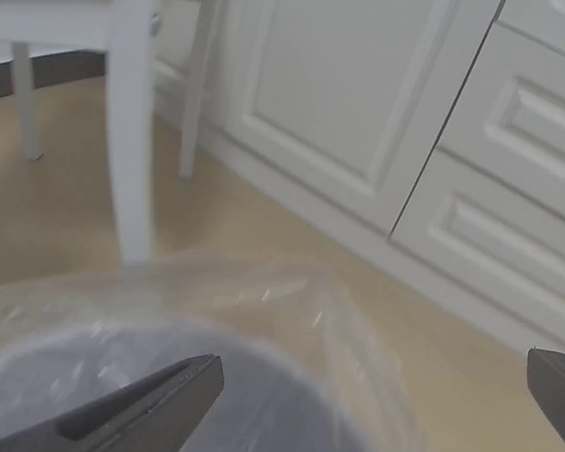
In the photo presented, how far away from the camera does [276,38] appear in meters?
0.507

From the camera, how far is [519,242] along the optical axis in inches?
15.31

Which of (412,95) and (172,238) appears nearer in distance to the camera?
(412,95)

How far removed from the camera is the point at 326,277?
0.553 metres

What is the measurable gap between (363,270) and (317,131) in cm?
25.5

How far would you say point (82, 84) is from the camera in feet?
2.975

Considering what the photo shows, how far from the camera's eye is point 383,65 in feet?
1.351

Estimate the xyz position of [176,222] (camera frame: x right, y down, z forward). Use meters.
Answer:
(-0.184, -0.005, 0.585)

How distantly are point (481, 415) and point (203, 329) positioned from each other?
430mm

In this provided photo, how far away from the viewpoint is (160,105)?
814mm

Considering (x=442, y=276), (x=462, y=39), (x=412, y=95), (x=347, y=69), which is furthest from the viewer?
(x=442, y=276)

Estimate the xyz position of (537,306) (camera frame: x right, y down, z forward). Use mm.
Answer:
(381, 135, 407)

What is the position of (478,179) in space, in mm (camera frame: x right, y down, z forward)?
(262, -61, 393)

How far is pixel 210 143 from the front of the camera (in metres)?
0.735

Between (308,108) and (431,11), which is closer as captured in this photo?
(431,11)

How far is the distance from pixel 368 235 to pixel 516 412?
0.378 m

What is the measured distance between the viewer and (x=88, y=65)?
0.916m

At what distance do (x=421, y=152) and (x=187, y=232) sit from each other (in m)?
0.397

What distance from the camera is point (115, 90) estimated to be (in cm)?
20.0

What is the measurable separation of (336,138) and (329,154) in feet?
0.109

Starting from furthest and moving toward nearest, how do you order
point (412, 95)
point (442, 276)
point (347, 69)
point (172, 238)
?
point (172, 238), point (442, 276), point (347, 69), point (412, 95)

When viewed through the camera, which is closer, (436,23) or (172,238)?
(436,23)

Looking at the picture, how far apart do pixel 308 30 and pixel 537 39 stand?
12.96 inches
